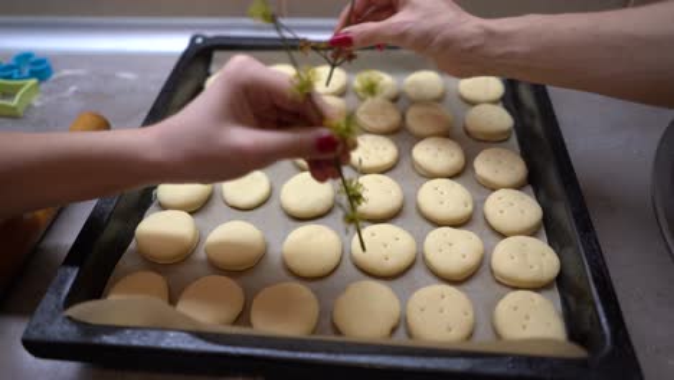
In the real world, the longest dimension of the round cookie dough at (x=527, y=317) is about 0.049 m.
